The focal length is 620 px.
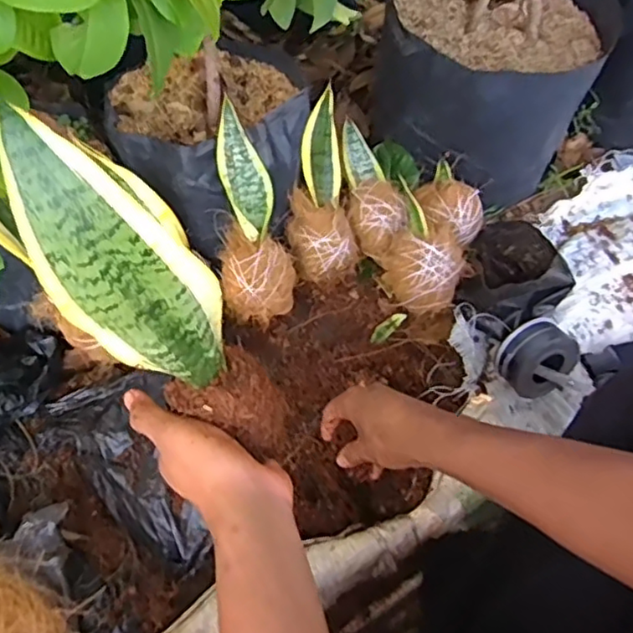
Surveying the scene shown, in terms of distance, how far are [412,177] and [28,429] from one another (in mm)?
553

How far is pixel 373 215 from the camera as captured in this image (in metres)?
0.765

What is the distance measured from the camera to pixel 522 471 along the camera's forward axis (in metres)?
0.454

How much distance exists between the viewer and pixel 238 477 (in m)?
0.388

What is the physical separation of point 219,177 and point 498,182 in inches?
14.25

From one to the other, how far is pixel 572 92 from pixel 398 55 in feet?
0.666

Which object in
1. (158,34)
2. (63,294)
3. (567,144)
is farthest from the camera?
(567,144)

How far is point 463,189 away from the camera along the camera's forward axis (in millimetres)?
758

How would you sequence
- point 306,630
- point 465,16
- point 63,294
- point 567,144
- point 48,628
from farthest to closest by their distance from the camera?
point 567,144 → point 465,16 → point 48,628 → point 306,630 → point 63,294

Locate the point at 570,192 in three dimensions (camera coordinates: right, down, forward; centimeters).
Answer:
(35.5, -17.4, 87.9)

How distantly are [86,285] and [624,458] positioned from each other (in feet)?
1.191

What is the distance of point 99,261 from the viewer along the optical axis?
11.82 inches

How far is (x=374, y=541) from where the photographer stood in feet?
1.909

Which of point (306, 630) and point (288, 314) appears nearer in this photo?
point (306, 630)

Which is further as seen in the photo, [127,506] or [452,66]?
[452,66]

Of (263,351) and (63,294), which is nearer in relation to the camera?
(63,294)

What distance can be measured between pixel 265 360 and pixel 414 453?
0.263 meters

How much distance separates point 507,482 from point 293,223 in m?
0.392

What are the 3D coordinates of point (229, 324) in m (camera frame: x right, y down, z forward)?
(-0.104, 0.009, 0.741)

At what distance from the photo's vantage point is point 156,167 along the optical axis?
0.674 metres

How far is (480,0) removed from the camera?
0.725m

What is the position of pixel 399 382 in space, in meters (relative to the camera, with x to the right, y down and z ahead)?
(0.095, 0.075, 0.718)

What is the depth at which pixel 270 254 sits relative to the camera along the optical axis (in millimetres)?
700
